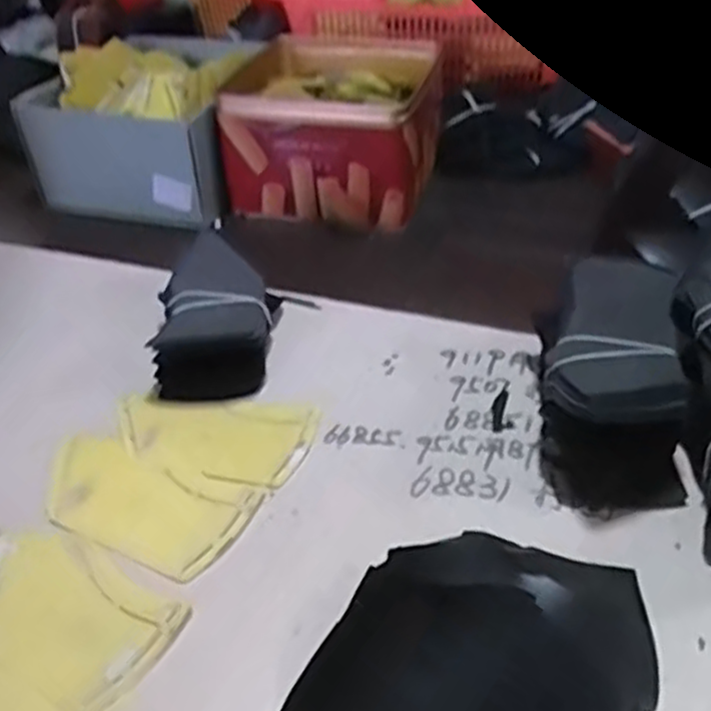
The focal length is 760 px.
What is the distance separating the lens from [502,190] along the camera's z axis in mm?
758

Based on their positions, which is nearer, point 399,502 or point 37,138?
point 399,502

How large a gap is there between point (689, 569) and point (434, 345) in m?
0.235

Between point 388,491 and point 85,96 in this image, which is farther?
point 85,96

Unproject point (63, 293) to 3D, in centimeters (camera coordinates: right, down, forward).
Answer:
(-23.8, -5.0, 62.0)

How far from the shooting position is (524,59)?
874 mm

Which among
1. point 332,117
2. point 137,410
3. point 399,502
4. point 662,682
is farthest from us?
point 332,117

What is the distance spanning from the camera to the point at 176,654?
0.394m

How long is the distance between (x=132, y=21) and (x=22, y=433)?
0.680m

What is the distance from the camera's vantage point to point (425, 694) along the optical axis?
35.5 centimetres

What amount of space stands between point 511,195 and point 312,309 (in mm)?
264

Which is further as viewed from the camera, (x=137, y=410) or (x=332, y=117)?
(x=332, y=117)

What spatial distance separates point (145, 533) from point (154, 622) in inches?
2.46

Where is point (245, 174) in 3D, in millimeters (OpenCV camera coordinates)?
(-104, -171, 720)

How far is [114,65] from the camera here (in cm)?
77.5

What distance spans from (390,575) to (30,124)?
1.845ft

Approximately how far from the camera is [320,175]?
70.2 cm

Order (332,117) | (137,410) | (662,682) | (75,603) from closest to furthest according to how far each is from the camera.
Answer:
(662,682)
(75,603)
(137,410)
(332,117)

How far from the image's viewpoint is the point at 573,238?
2.401 ft

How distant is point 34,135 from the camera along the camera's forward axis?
2.394 ft

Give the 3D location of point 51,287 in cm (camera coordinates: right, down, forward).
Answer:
(-25.1, -5.6, 62.9)

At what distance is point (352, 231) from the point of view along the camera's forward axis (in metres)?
0.724

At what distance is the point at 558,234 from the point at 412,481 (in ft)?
1.184
